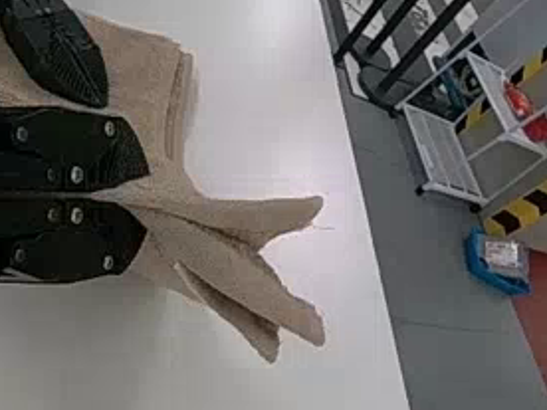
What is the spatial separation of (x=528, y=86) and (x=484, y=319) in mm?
1174

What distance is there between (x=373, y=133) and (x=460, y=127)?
63.1 cm

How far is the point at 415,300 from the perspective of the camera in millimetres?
1621

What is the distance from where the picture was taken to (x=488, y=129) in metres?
2.20

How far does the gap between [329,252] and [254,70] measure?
245mm

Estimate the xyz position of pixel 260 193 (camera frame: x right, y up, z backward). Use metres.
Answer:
(-0.012, 0.012, -0.416)

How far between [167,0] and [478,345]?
66.34 inches

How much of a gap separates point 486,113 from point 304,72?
201.9 centimetres

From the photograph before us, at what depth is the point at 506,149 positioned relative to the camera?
204.7cm

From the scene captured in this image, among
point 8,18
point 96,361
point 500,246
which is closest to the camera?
point 96,361

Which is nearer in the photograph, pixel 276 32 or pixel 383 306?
pixel 383 306

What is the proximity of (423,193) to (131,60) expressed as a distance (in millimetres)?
1812

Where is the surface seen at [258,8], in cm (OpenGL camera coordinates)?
(-2.1, 27.5, -59.5)

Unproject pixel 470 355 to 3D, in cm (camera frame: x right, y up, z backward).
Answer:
(74.9, -57.2, -160.6)

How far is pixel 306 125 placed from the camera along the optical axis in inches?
19.84

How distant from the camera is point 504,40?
7.195ft

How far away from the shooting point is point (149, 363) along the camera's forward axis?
0.29 m

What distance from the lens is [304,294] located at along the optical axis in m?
0.37

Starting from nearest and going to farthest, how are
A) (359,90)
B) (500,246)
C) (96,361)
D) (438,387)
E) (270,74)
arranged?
(96,361) → (270,74) → (438,387) → (500,246) → (359,90)

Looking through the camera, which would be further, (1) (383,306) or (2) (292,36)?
(2) (292,36)

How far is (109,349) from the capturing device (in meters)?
0.28

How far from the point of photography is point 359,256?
430 mm

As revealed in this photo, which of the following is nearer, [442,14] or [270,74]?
[270,74]
